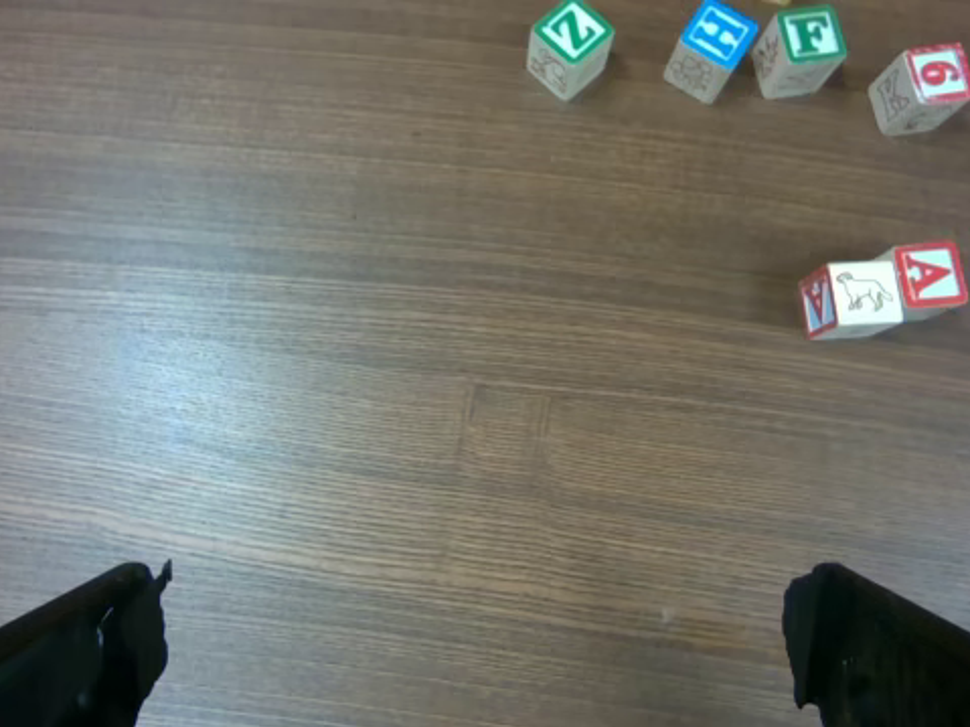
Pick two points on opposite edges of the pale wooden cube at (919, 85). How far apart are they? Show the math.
Real size ≈ 4.2 cm
Edges: (908, 50), (934, 129)
Size in the image = √((934 - 908)² + (129 - 50)²) = 83 px
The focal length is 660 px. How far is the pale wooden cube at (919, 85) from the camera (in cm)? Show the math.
Depth = focal length × real size / size in the image = 660 × 4.2 / 83 = 33.4 cm
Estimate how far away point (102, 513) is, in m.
0.300
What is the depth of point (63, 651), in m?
0.073
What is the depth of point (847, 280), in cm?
29.1
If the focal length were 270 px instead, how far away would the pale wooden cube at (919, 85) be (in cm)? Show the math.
Depth = focal length × real size / size in the image = 270 × 4.2 / 83 = 13.7 cm
